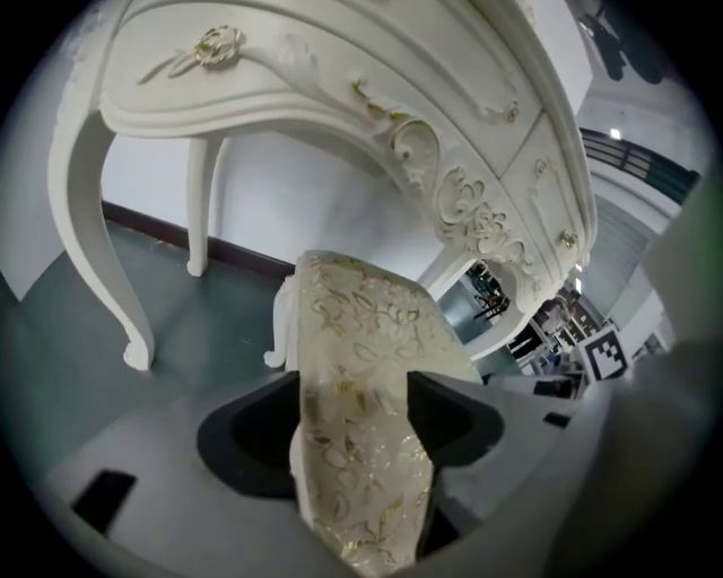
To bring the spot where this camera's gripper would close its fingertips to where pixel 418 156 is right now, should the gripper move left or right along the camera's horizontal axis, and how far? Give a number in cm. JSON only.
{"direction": "right", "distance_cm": 3.8}

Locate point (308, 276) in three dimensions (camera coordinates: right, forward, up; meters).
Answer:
(-0.054, 0.180, 0.014)

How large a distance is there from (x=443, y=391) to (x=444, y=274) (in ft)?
2.309

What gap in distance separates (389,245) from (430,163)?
0.545m

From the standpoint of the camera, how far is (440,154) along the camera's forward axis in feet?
0.347

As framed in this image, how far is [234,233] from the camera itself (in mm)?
533

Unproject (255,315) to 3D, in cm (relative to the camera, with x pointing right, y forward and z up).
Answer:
(-36.9, 55.2, -9.6)

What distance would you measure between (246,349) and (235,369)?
0.074 meters

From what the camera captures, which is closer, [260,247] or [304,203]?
[304,203]

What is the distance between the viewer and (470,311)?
1.882m

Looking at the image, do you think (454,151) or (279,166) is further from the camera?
(279,166)

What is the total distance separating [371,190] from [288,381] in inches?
21.78

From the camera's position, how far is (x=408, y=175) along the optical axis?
119 mm

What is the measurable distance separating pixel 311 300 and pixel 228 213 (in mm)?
584

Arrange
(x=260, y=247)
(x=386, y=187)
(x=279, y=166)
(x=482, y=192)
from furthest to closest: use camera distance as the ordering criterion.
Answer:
(x=260, y=247)
(x=386, y=187)
(x=279, y=166)
(x=482, y=192)

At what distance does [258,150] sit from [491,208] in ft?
1.865

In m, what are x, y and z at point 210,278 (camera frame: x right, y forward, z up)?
(-0.565, 0.527, 0.040)

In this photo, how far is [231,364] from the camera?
39.8 centimetres

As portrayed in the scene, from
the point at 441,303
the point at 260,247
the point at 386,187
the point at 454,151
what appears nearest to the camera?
the point at 454,151

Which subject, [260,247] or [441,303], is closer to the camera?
[260,247]

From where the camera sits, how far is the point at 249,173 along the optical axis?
0.400 metres

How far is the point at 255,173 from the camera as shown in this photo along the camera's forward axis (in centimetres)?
40.4

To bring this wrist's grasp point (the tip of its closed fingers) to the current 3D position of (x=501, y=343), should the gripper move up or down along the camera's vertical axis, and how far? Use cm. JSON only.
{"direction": "down", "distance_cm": 11.0}

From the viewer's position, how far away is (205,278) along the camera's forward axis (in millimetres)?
513

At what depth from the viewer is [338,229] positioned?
1.905ft

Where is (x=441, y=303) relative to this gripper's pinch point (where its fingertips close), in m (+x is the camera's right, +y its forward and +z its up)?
(0.794, 1.450, -0.087)

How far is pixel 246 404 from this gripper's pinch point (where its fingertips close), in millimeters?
80
